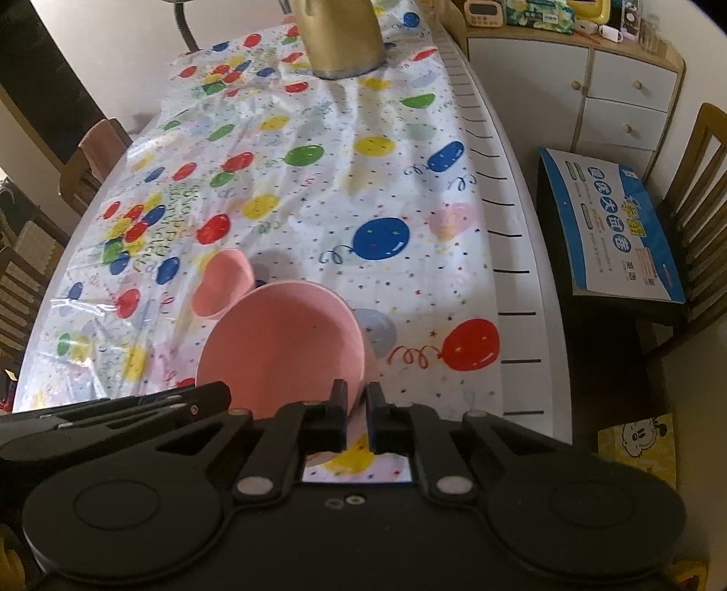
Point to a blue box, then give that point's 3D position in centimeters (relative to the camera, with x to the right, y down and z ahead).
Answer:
[609,222], at (54.4, -18.6, 56.4)

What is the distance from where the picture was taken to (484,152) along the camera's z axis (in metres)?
0.32

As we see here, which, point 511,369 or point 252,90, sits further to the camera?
point 252,90

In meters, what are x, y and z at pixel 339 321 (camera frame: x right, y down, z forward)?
(-0.010, 0.007, 0.188)

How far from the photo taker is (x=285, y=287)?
0.19 meters

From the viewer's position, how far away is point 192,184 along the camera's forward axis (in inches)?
16.96

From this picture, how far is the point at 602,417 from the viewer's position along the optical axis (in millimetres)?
719

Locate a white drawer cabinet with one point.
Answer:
(591, 77)

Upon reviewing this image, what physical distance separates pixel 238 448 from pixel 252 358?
12.8 centimetres

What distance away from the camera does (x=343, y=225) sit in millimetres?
319

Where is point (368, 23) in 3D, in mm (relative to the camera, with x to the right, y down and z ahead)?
(20, -477, 415)

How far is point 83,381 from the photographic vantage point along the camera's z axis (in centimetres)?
31.7

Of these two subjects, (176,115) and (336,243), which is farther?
(176,115)

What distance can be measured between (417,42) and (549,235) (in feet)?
1.57

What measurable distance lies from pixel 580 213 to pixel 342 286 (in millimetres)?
601

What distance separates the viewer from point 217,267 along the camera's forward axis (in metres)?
0.32

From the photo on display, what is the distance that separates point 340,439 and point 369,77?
21.90 inches

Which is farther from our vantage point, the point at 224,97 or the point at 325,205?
the point at 224,97

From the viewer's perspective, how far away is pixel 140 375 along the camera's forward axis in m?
0.30
